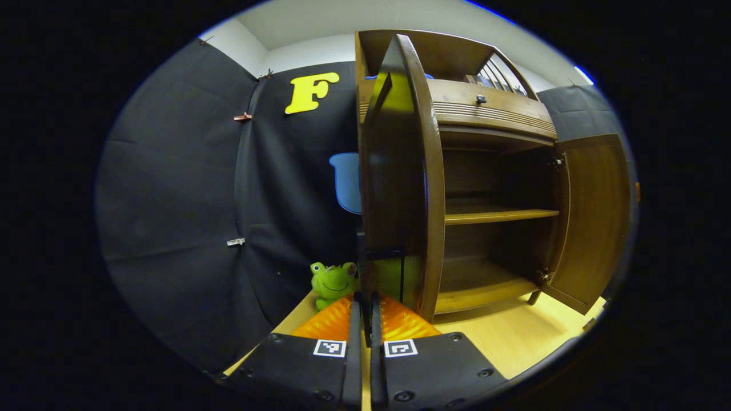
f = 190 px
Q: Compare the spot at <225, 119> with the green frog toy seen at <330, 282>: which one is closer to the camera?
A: green frog toy seen at <330, 282>
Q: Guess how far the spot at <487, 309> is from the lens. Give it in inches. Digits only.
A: 16.6
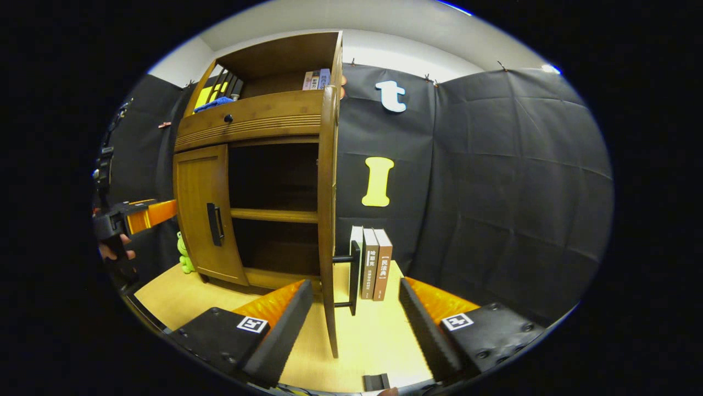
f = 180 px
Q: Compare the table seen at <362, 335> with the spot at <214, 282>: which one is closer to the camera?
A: table seen at <362, 335>
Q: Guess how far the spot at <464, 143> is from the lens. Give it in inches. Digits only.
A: 31.1
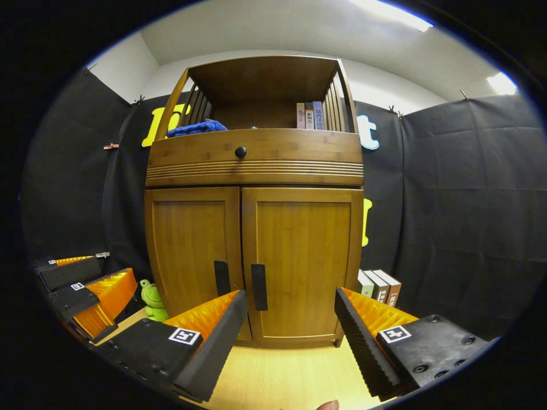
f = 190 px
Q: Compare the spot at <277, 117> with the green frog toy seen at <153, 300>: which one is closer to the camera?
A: green frog toy seen at <153, 300>
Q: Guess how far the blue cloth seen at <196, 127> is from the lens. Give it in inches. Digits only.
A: 18.6
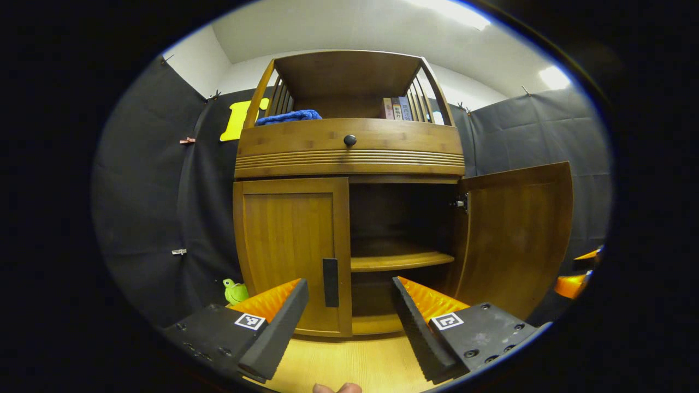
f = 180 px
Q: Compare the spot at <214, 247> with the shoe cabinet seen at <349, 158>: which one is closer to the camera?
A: shoe cabinet seen at <349, 158>
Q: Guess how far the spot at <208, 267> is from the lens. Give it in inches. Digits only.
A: 27.5
